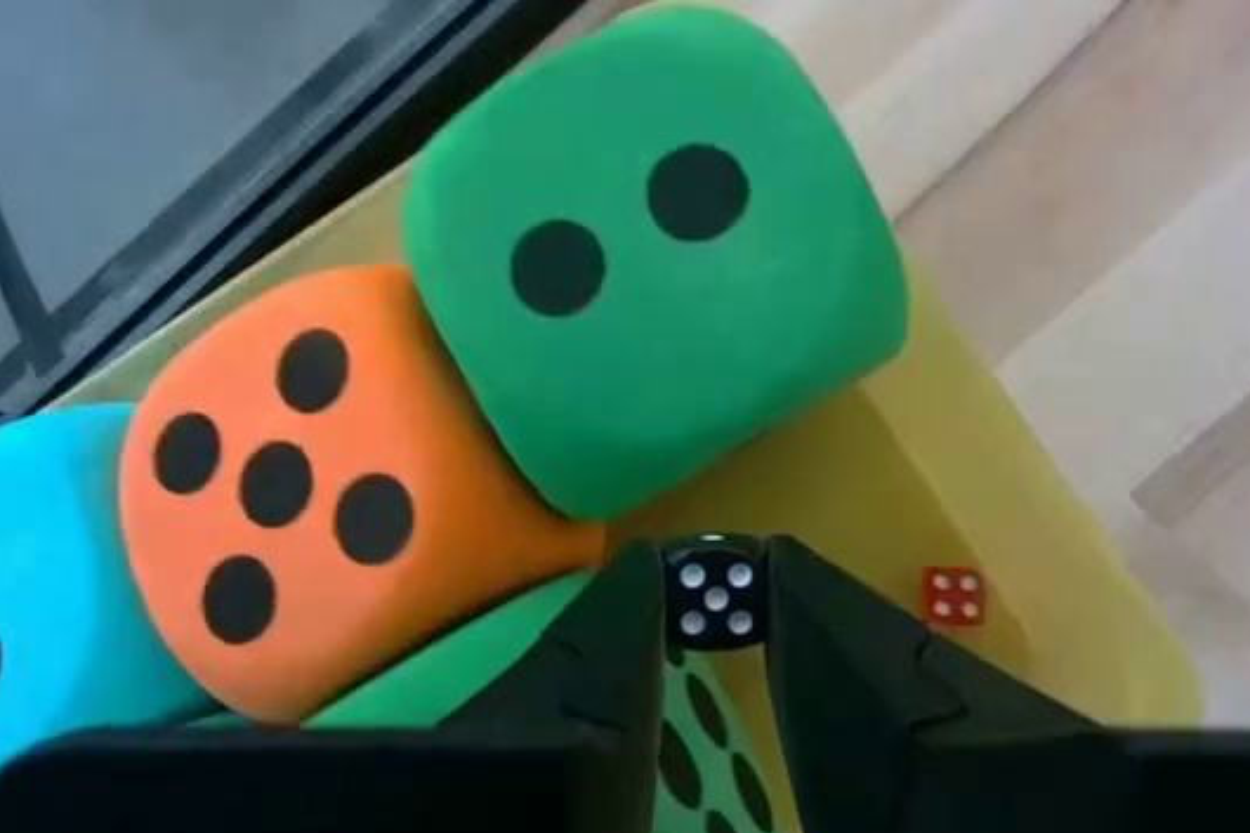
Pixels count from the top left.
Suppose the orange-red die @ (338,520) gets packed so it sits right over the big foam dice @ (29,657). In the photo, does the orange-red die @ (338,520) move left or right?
left

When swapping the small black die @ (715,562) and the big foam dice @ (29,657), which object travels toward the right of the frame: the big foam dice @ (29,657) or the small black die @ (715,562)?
the big foam dice

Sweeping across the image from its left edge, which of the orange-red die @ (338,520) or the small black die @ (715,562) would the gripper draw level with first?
the orange-red die

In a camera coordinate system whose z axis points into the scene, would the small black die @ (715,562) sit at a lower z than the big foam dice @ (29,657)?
yes

